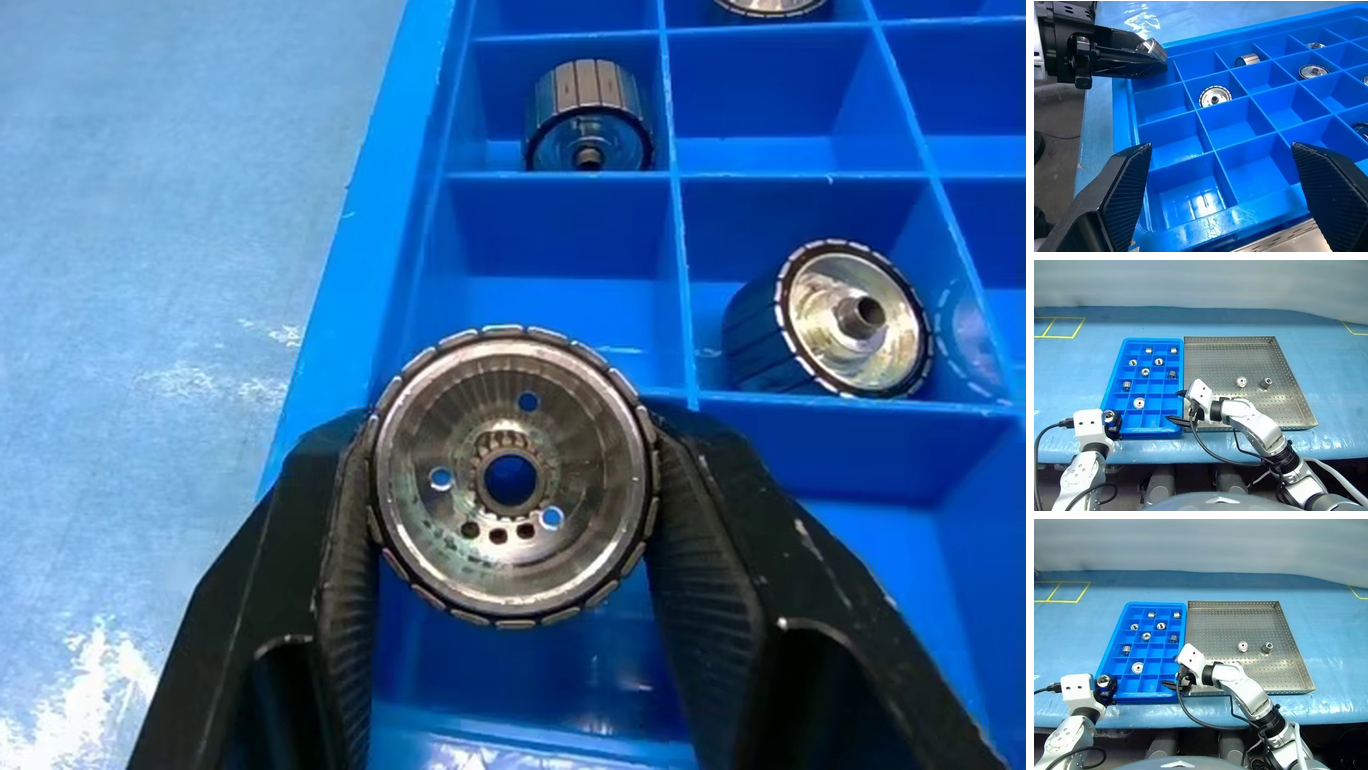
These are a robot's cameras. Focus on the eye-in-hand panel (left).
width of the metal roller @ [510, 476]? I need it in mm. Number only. 36
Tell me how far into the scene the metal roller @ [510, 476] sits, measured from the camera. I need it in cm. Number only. 9.8
